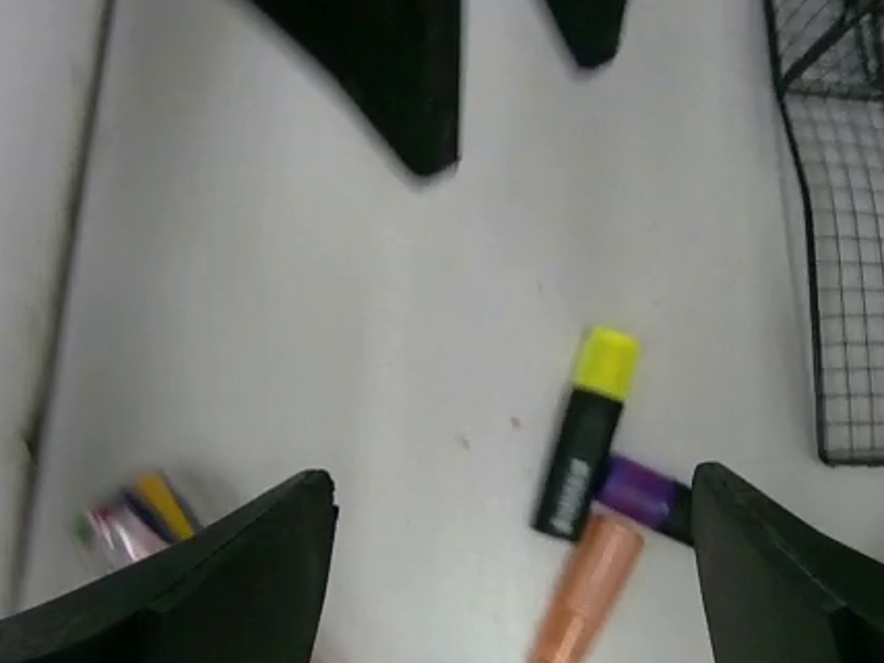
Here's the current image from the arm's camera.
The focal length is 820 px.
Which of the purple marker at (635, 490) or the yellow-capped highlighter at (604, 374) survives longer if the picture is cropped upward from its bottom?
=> The yellow-capped highlighter
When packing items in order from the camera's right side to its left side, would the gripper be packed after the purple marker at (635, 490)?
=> Yes
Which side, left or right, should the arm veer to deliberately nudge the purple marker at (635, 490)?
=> Right
